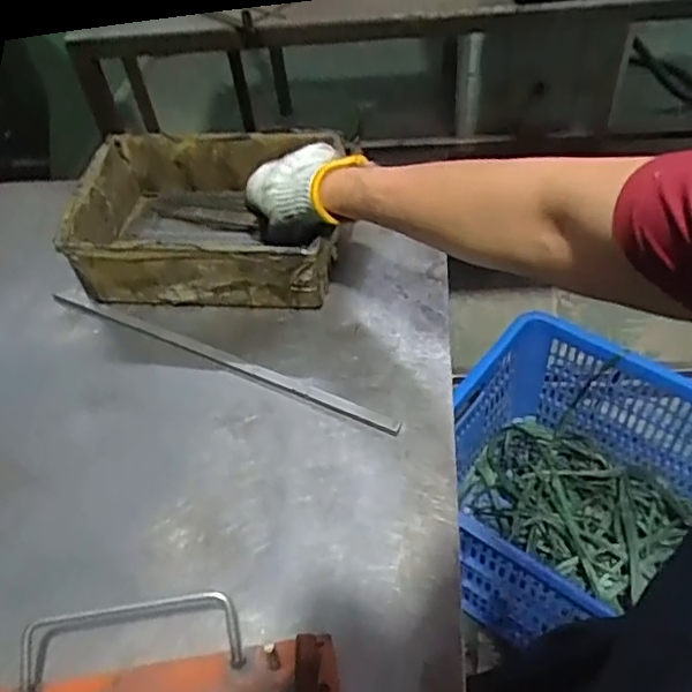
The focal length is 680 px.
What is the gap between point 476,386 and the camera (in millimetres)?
1116

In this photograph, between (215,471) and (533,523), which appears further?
(533,523)

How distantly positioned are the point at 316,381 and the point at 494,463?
2.554 feet

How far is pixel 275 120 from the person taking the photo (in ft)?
6.652

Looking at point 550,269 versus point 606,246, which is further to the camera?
point 550,269

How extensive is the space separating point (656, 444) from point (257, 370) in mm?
841

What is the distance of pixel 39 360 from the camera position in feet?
1.963

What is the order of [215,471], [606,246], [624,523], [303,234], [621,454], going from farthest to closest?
[621,454], [624,523], [303,234], [215,471], [606,246]

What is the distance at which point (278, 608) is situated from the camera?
449 mm

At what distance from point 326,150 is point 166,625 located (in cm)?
38.3

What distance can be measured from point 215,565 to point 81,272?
0.291m

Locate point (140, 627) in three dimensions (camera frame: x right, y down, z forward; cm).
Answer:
(-13.5, 18.4, 44.6)

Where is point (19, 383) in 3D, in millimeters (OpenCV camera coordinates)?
(-281, 32, 586)

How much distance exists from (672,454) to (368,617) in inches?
34.08

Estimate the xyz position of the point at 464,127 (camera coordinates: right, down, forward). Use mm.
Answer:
(315, -582, 1815)

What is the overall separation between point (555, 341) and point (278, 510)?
746mm

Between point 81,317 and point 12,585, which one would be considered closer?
point 12,585

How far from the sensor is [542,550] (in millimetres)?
1116

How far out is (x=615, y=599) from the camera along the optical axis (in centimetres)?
103.7

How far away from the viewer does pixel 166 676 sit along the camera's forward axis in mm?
416

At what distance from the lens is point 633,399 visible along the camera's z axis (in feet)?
3.662

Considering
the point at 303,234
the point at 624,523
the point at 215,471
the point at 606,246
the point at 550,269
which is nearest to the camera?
the point at 606,246

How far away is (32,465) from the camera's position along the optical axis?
0.531 metres
